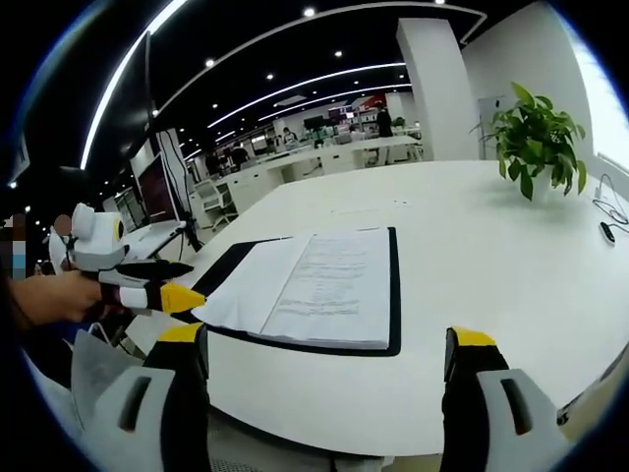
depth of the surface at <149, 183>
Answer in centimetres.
I'd say 55 cm.

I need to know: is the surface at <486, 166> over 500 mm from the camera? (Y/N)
Y.

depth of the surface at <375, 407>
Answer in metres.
0.16 m or so.

